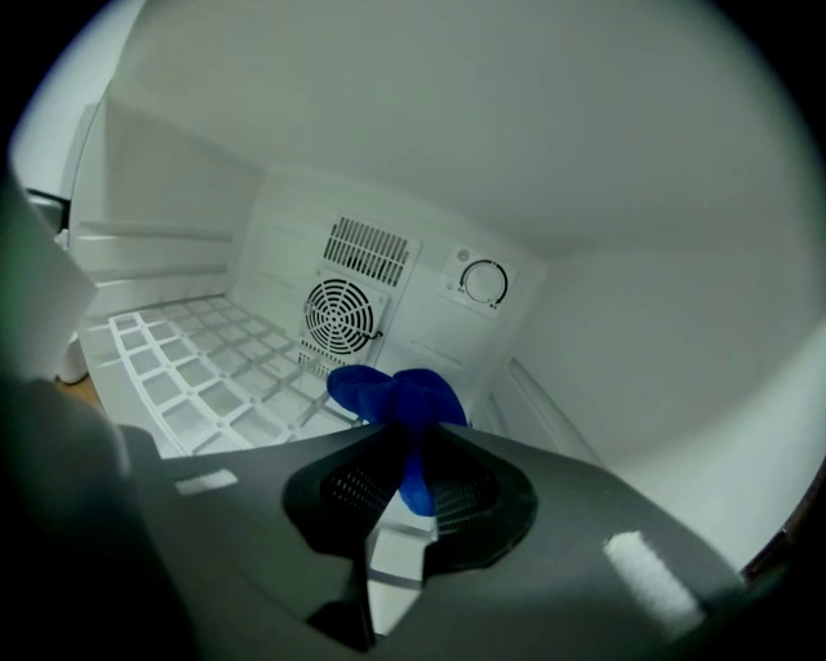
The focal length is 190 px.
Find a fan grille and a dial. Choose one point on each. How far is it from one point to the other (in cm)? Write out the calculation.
Fan grille: pixel (341, 315), depth ≈ 18.9 cm
Dial: pixel (482, 283), depth ≈ 17.7 cm
Gap across the image ≈ 14.1 cm
Depth gap = 18.9 − 17.7 = 1.2 cm
Distance = √(gap across the image² + depth gap²) = √(14.1² + 1.2²) = 14.2 cm
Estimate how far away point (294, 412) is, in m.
0.249
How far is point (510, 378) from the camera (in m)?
0.158
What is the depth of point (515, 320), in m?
0.176
